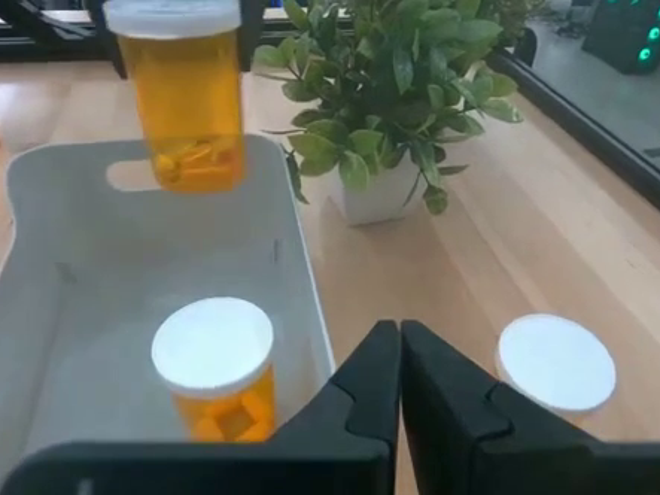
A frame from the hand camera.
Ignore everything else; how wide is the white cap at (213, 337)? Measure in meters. About 0.045 m across.
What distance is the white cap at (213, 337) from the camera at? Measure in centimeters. Estimated at 19.1 cm.
